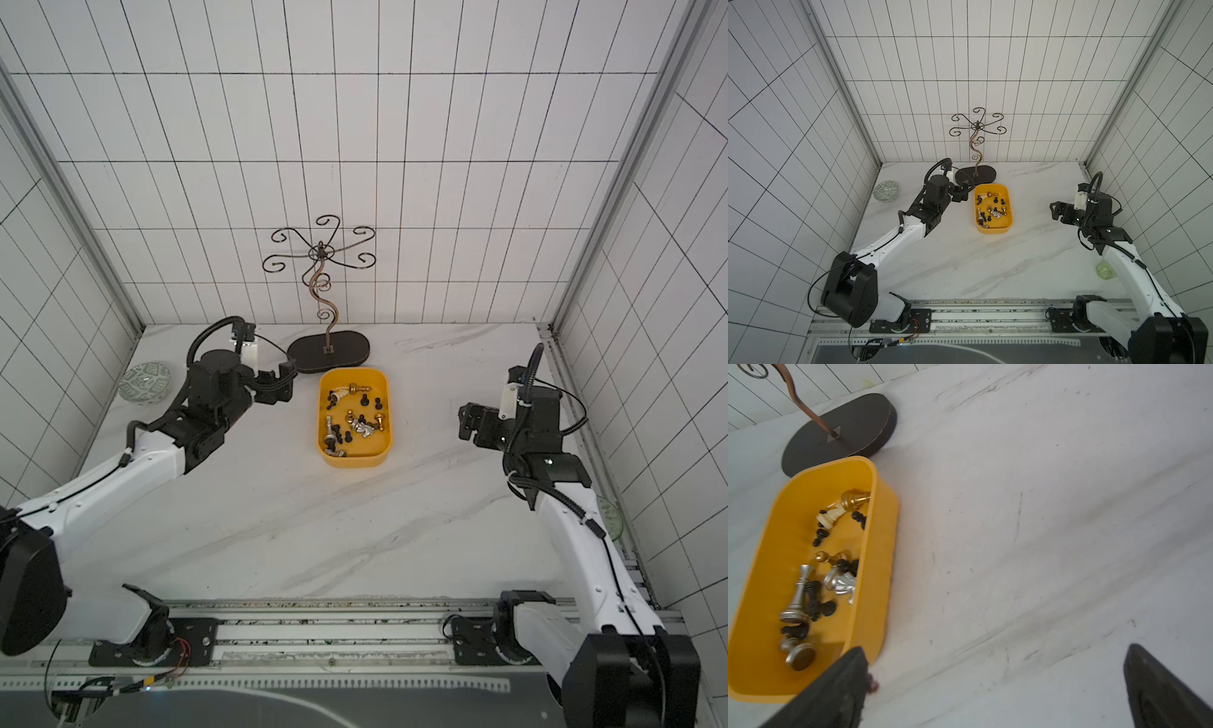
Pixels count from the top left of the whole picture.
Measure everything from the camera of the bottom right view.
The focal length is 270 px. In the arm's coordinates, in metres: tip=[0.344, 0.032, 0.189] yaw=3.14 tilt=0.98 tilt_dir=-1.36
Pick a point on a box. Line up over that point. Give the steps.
Box: at (879, 560)
Where the gripper would land: (1050, 661)
Gap right in the picture: about -0.175 m
Gap up in the picture: about 0.091 m
Picture right, in the arm's axes = (cos(yaw), sin(yaw)) = (cos(3.14), sin(3.14)) = (-1.000, 0.002)
Picture up, in the arm's axes = (-sin(yaw), cos(yaw)) = (-0.002, -1.000)
Move = gap right * picture right + gap up * picture up = -0.175 * (-1.000, 0.002) + 0.091 * (-0.002, -1.000) = (0.175, -0.091) m
Goal = tip + move = (0.344, 0.032) + (0.175, -0.091) = (0.519, -0.059) m
Length of the move = sqrt(0.175^2 + (-0.091)^2) = 0.197 m
Already lined up (within 0.02 m)? 0.197 >= 0.02, so no
